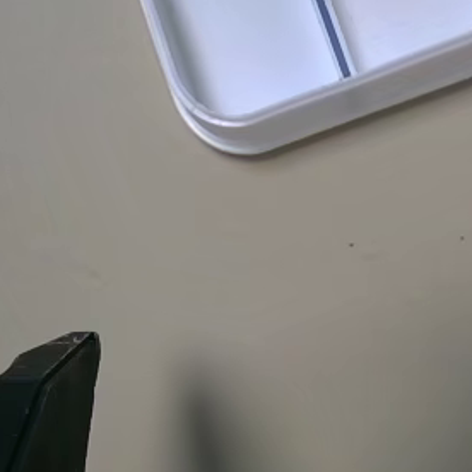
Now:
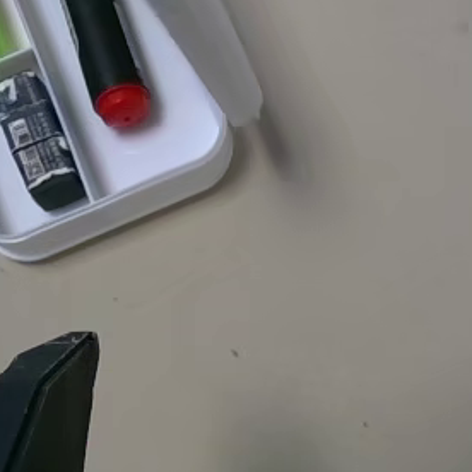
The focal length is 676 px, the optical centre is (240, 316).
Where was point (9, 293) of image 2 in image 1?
[211, 197]
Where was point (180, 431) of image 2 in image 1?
[449, 416]
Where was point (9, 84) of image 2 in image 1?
out of view
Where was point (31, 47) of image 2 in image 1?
out of view
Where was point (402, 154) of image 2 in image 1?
out of view
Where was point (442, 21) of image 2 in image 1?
out of view
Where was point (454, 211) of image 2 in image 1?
out of view
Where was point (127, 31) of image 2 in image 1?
out of view
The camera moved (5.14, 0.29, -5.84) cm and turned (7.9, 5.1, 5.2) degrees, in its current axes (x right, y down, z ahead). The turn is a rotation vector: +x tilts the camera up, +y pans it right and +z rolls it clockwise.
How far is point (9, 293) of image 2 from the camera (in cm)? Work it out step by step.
Match in image 1: (211, 197)
Lens distortion: small
With the camera's turn undone = (211, 197) rotated by (-7.9, -5.1, -5.2) degrees = (145, 297)
Disparity in x = 145 - 9 = 136 px
Pixels from centre = 145 - 240 = -95 px
Depth = (focal length · move right - pixels from centre · move ahead) / disparity = (676 · 5.14 - (-95) · (-5.84)) / 136 = (3474.64 - 554.8) / 136 = 2919.84 / 136 = 21.5 cm
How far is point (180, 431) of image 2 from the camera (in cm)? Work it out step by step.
Match in image 1: (449, 416)
Lens distortion: small
With the camera's turn undone = (449, 416) rotated by (-7.9, -5.1, -5.2) degrees = (402, 493)
Disparity in x = 402 - 180 = 222 px
Pixels from centre = 402 - 240 = 162 px
Depth = (focal length · move right - pixels from centre · move ahead) / disparity = (676 · 5.14 - 162 · (-5.84)) / 222 = (3474.64 - (-946.08)) / 222 = 4420.72 / 222 = 19.9 cm
